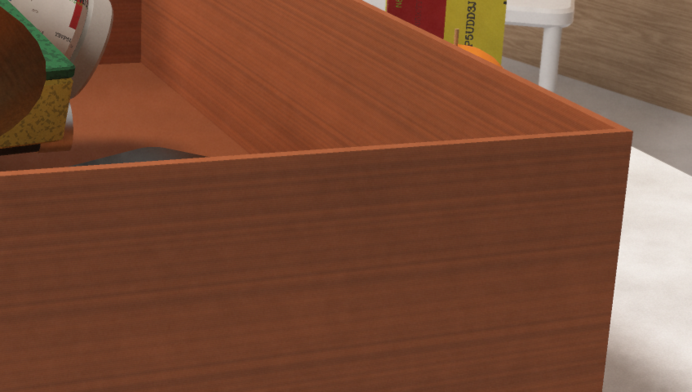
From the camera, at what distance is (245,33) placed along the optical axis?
2.810 ft

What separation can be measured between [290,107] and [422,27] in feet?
0.535

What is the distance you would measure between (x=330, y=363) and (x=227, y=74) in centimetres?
42.3

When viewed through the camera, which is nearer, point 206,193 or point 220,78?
point 206,193

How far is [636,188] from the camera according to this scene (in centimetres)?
85.3

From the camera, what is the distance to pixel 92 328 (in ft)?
1.492

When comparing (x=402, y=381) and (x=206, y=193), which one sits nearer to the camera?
(x=206, y=193)

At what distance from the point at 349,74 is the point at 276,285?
263mm

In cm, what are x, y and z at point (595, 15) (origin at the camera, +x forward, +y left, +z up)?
(376.9, -63.2, 45.6)

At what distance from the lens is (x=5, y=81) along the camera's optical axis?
1.901 feet

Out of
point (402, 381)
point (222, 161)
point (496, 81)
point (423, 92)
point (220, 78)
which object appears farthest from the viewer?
point (220, 78)

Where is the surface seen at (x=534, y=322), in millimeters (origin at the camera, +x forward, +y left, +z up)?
(522, -66, -44)

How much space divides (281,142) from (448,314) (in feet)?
1.069

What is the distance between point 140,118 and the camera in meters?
0.924

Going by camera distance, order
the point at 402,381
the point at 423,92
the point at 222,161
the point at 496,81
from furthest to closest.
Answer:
the point at 423,92 > the point at 496,81 > the point at 402,381 > the point at 222,161

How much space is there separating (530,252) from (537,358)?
4.1 centimetres

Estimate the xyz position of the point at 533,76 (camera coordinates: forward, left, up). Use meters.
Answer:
(3.867, -0.487, 0.311)

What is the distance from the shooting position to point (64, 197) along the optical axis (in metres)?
0.438

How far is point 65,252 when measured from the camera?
44.4cm

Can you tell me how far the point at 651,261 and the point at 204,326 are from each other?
33.3cm

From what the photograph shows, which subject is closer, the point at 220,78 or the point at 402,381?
the point at 402,381

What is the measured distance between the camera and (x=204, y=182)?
454mm

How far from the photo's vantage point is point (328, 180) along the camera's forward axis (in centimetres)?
47.1
